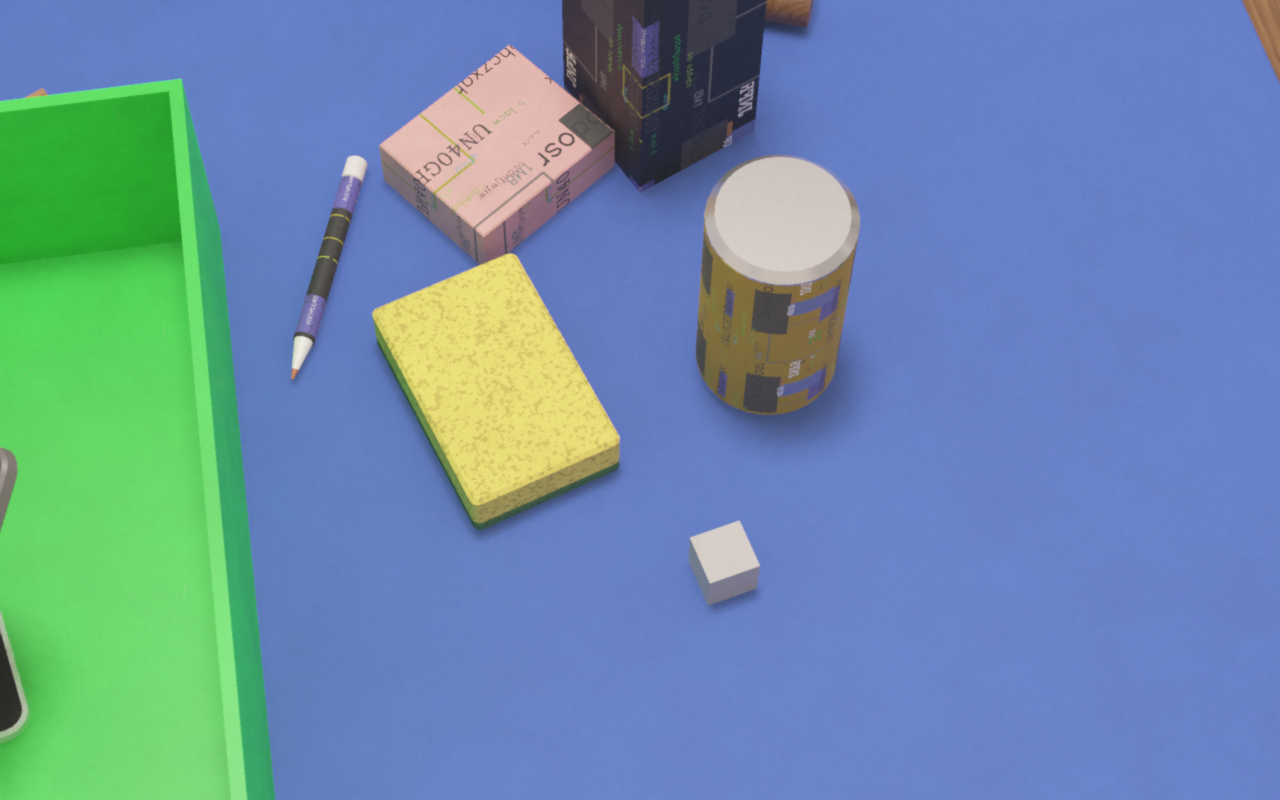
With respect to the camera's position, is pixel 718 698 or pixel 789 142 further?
pixel 789 142

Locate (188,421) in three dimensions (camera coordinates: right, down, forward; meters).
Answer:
(-0.207, 0.010, 1.090)

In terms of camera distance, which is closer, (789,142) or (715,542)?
(715,542)

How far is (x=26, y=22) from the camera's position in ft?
3.948

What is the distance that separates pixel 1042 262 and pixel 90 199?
0.449 m

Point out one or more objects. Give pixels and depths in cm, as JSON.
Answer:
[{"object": "cube", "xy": [723, 562], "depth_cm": 103.7}, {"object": "pen", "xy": [327, 260], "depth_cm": 112.5}]

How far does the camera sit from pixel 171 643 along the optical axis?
40.82 inches

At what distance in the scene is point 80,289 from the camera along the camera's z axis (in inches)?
44.24

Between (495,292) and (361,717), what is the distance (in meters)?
0.207

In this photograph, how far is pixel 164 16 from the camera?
3.958ft

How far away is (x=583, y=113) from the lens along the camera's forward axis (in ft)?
3.751

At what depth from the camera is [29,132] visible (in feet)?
3.430

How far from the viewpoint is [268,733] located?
1.018 metres

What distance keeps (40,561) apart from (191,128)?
20.3 centimetres

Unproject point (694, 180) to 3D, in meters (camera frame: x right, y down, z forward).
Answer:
(0.027, -0.107, 1.162)

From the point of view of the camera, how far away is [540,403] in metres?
1.069

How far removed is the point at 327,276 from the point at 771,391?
21.9cm
